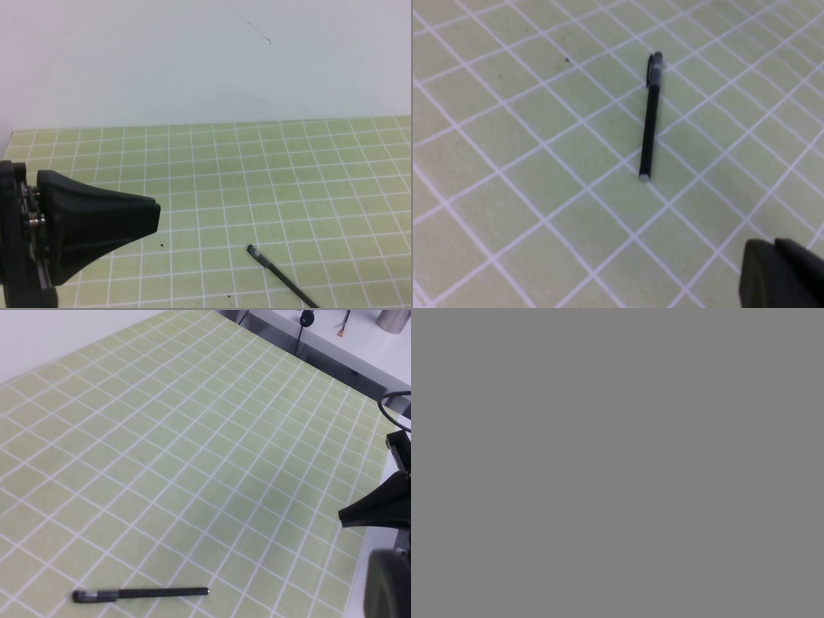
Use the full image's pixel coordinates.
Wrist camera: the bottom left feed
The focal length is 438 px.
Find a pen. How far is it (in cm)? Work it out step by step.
Pixel: (139, 594)
Edge pixels: (72, 596), (207, 593)
Size in the image = √((207 − 72)² + (596 − 593)²) = 135 px
True size ≈ 14.5 cm
Distance = focal length × true size ÷ size in the image = 438 × 14.5 ÷ 135 = 47.0 cm
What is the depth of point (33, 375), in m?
0.658
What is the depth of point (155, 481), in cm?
59.5
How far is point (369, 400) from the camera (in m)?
0.947
